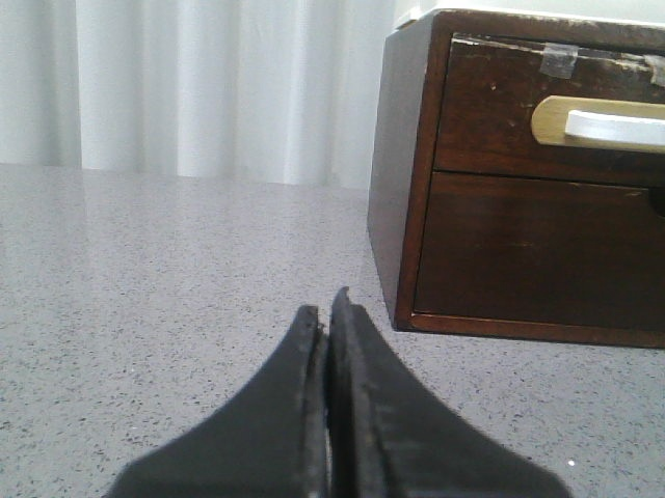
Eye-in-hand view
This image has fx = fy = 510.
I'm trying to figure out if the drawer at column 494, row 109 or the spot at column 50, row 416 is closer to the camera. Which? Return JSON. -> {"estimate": "spot at column 50, row 416"}
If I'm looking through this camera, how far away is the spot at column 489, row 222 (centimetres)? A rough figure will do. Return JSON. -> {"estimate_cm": 33}
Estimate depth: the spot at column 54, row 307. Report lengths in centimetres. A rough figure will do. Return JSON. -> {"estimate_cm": 36}
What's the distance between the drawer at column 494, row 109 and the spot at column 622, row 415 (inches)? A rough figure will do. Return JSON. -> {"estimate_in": 7}
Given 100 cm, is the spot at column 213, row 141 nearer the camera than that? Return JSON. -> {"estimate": true}
